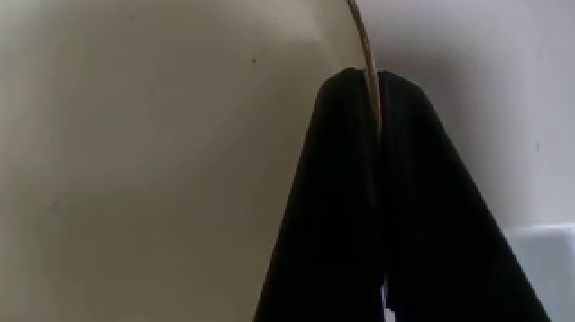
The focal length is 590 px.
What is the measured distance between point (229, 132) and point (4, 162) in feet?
0.23

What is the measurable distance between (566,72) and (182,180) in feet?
0.37

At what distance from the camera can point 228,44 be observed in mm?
173

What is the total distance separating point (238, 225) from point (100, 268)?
0.147 ft

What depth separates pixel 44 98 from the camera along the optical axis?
0.19m

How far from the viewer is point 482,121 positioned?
153mm

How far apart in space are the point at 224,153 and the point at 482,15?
3.26 inches

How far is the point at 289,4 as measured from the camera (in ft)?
0.53

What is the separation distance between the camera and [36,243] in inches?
7.30

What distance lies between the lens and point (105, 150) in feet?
0.60

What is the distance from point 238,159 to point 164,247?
34mm

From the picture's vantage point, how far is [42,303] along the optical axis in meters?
0.18

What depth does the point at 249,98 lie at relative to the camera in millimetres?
172

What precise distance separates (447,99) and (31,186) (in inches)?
5.01

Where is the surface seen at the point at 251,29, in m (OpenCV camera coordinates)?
(-0.010, -0.038, 0.170)

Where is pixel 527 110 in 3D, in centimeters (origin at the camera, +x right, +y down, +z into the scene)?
(6.3, -1.3, 15.0)

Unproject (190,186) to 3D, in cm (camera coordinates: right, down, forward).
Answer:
(-2.8, 0.7, 17.8)

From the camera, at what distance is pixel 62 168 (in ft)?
0.61
